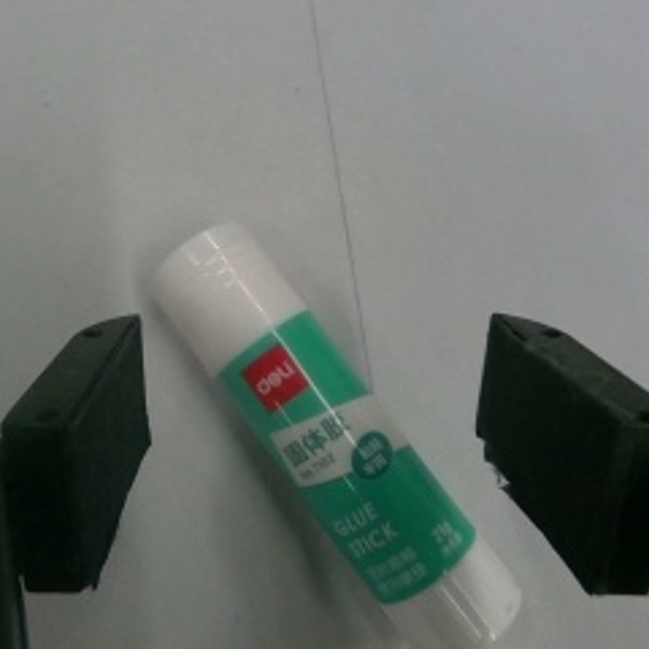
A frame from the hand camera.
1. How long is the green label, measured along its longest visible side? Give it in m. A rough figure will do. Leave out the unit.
0.05
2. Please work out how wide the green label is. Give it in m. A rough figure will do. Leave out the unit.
0.02
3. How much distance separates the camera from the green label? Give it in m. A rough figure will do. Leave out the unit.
0.11
